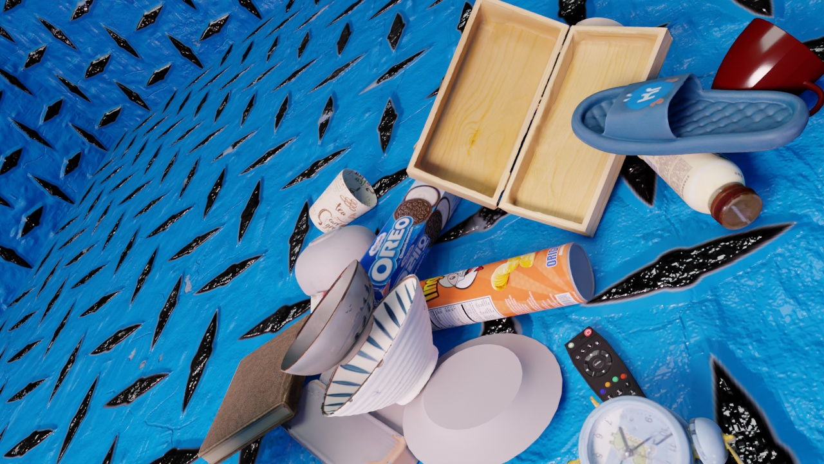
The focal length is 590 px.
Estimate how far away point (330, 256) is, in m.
0.841
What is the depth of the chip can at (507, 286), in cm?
66.5
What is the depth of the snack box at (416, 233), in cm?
80.1
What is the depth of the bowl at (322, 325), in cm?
66.1
